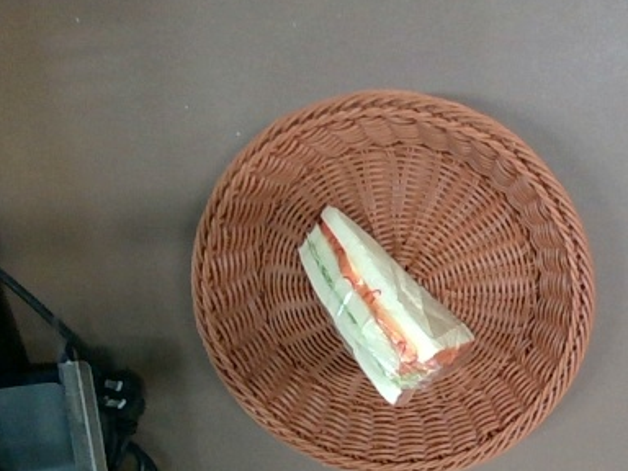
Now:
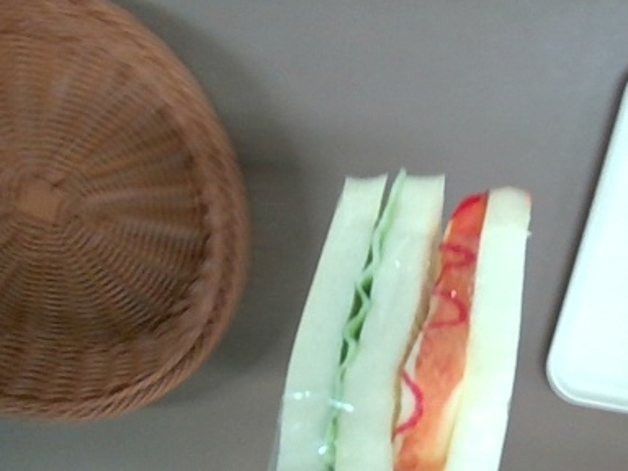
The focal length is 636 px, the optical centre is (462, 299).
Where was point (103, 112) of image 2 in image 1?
[435, 195]
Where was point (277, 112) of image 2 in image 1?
[575, 154]
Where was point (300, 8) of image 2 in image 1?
[582, 59]
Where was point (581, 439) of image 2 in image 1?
out of view
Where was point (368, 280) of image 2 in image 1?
out of view
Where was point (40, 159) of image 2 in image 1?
[387, 251]
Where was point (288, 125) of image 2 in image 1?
[586, 163]
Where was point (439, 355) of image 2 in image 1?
out of view
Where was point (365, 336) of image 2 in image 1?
out of view
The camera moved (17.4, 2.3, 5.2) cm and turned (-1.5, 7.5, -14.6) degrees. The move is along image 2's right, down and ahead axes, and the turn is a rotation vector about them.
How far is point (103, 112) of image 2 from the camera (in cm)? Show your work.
Match in image 1: (435, 195)
Lens distortion: small
With the camera's turn undone = (435, 195) rotated by (1.5, -7.5, 14.6) degrees = (381, 163)
Disparity in x = 381 - 103 = 278 px
Pixels from centre = 381 - 462 = -81 px
Depth = (focal length * move right - pixels from centre * move ahead) / disparity = (636 * 17.4 - (-81) * 5.2) / 278 = (11066.4 - (-421.2)) / 278 = 11487.6 / 278 = 41.3 cm
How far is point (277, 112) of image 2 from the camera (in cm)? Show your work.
Match in image 1: (575, 154)
Lens distortion: small
With the camera's turn undone = (575, 154) rotated by (1.5, -7.5, 14.6) degrees = (526, 162)
Disparity in x = 526 - 277 = 249 px
Pixels from centre = 526 - 462 = 64 px
Depth = (focal length * move right - pixels from centre * move ahead) / disparity = (636 * 17.4 - 64 * 5.2) / 249 = (11066.4 - 332.8) / 249 = 10733.6 / 249 = 43.1 cm
